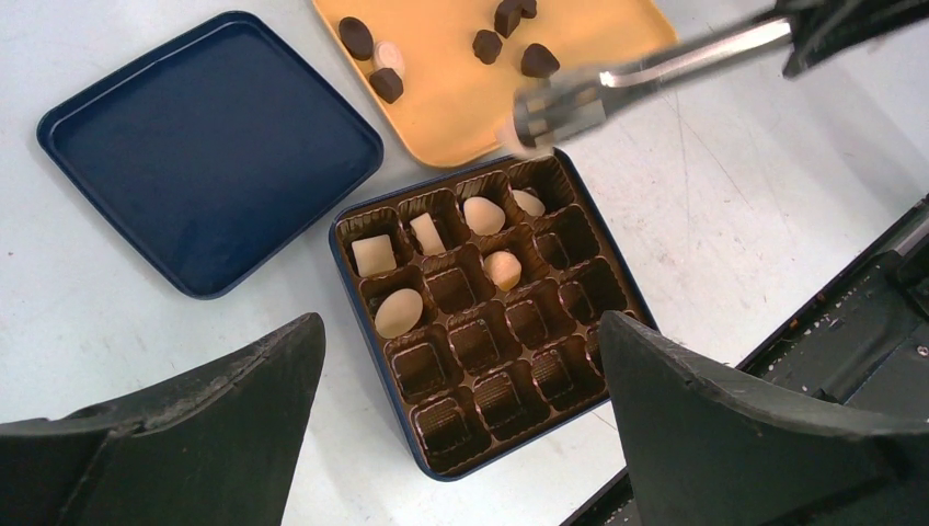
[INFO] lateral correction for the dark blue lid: left
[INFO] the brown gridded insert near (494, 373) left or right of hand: right
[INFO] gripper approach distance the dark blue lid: 8.6 inches
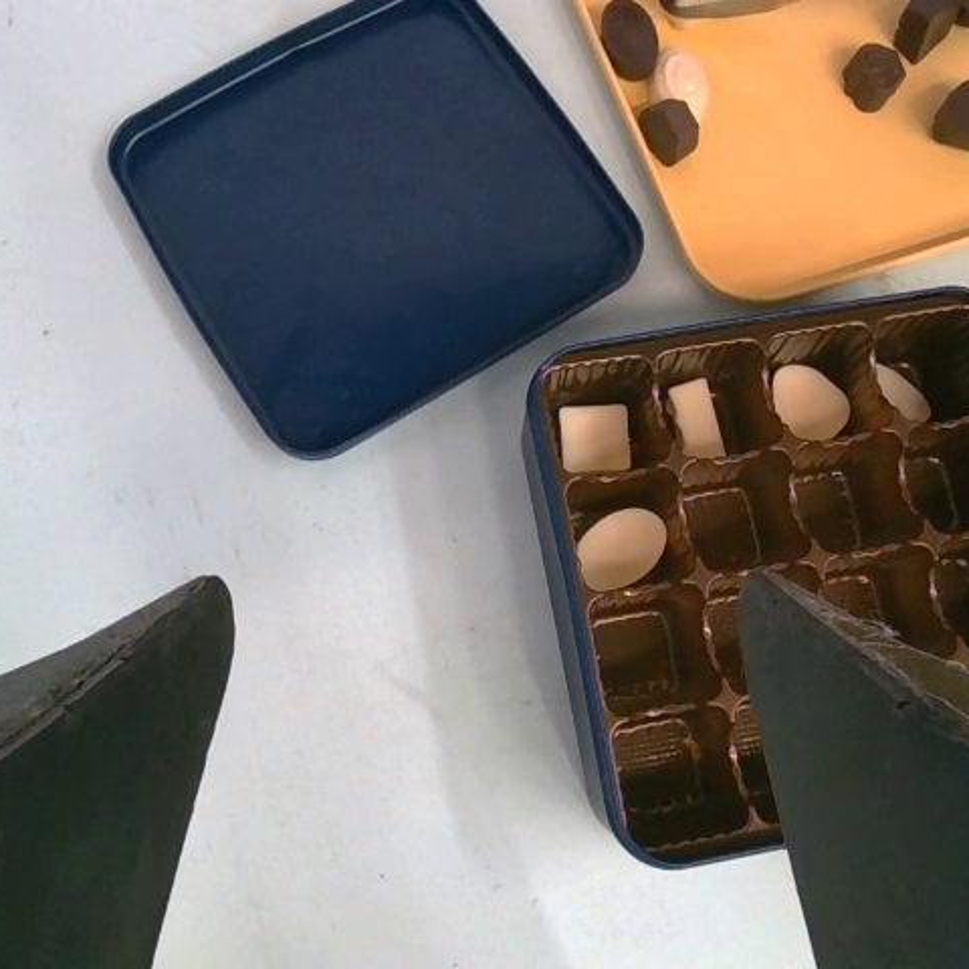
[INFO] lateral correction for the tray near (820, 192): right
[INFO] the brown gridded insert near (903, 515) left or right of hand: right
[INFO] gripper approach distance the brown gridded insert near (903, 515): 4.6 inches
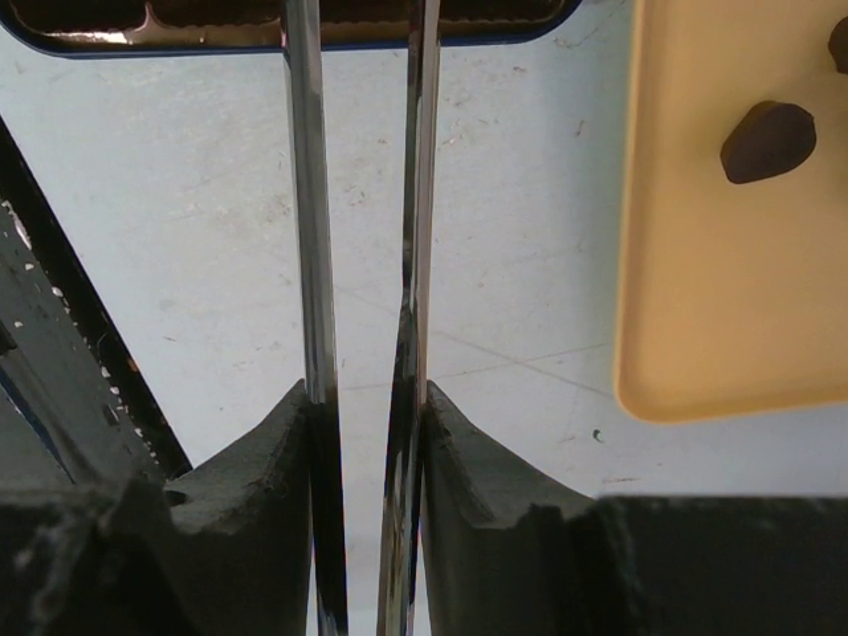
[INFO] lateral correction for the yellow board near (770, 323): right
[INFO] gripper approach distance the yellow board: 4.1 inches
